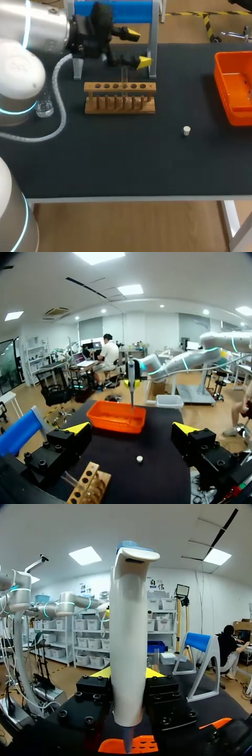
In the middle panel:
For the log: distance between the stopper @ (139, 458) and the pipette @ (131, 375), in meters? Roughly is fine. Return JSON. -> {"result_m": 0.3}
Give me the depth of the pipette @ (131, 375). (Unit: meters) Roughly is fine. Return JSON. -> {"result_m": 0.4}
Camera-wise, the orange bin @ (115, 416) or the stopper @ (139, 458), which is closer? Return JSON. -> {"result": "stopper"}
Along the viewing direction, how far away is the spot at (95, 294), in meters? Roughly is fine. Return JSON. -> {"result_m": 2.5}
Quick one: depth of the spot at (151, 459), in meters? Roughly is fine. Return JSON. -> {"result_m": 0.4}
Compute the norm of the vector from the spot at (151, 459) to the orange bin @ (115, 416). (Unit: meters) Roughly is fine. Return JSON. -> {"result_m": 0.3}
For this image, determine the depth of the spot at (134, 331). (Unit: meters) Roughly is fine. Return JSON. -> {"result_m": 4.8}
